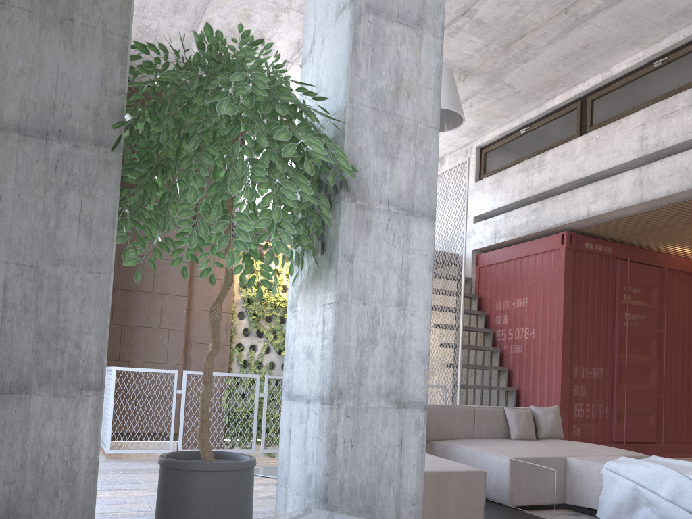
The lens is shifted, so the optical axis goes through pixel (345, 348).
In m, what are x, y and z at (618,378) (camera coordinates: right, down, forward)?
(3.89, 0.43, 8.46)

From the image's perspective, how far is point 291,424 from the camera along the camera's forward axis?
2.39m

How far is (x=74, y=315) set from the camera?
5.63 feet

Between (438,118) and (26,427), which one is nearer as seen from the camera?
(26,427)

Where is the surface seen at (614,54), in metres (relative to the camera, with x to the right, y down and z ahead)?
(3.27, -3.58, 7.22)

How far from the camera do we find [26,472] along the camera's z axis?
165 centimetres

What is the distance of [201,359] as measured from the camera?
29.3ft

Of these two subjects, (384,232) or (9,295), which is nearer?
(9,295)

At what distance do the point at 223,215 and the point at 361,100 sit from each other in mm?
723

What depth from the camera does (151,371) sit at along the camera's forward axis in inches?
259

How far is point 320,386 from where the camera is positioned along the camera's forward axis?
216 centimetres

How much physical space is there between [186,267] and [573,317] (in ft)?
22.7

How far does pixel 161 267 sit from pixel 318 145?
720 centimetres

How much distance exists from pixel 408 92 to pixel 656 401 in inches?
318

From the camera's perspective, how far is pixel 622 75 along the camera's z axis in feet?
24.4

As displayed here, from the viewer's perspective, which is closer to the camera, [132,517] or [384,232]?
[384,232]

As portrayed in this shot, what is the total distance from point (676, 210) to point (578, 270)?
143 centimetres

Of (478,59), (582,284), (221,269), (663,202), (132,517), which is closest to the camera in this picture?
(132,517)

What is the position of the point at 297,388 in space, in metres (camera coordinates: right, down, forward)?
(-0.20, 0.16, 2.37)

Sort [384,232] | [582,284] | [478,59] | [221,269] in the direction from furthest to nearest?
[221,269], [582,284], [478,59], [384,232]

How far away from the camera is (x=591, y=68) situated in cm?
755

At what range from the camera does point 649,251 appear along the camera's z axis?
29.1 feet

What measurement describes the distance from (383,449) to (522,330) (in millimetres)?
7051
